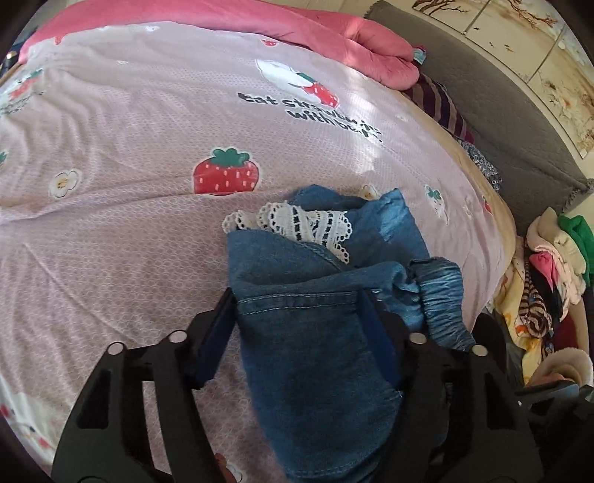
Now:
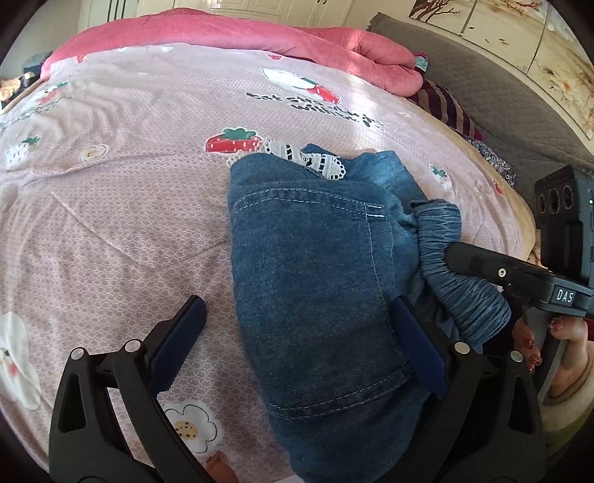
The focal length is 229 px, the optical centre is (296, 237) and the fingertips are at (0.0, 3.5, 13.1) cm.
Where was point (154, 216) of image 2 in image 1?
[148, 288]
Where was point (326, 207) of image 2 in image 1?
[332, 308]
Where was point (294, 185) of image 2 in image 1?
[303, 290]
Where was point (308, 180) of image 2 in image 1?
[317, 278]
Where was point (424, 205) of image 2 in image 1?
[426, 265]
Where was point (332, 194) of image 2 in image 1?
[338, 292]
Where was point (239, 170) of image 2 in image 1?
[240, 247]
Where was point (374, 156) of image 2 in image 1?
[379, 203]
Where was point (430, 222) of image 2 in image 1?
[433, 286]
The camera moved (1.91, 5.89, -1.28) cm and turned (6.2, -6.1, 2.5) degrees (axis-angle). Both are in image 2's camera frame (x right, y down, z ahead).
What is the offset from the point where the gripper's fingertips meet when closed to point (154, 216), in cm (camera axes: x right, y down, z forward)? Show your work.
Match in image 1: (148, 288)
Lens distortion: too large to triangulate
Estimated depth ≈ 12.8 cm
Right of the camera ≈ -9.2 cm
Down from the camera ≈ -1.3 cm
Offset = (right, down, depth) - fingertips = (-9.2, -1.3, 12.8) - (0.0, 3.5, 13.1) = (-9.2, -4.8, -0.3) cm
Is that point where the fingertips would close? no
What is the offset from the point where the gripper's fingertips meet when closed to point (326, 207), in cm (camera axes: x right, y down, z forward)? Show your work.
Match in image 1: (332, 308)
Lens distortion: small
With the camera's turn undone = (332, 308) rotated by (-6.2, 6.1, -2.5) degrees = (363, 336)
Disparity in y = 336 - 207 = 129 px
Pixels from centre = 336 - 237 = 99 px
Depth = (focal length · move down - pixels from centre · move ahead) / disparity = (229 · 5.89 - 99 · (-1.28)) / 129 = (1348.81 - (-126.72)) / 129 = 1475.53 / 129 = 11.4 cm
Right of the camera = (x - centre x) · depth / focal length = (326 - 296) · 11.4 / 229 = 1.5 cm
Down from the camera = (y - centre y) · depth / focal length = (207 - 237) · 11.4 / 229 = -1.5 cm
Offset = (right, down, depth) - fingertips = (1.5, -1.5, 11.4) - (0.0, 3.5, 13.1) = (1.5, -5.0, -1.7) cm
Is that point where the fingertips would close? no
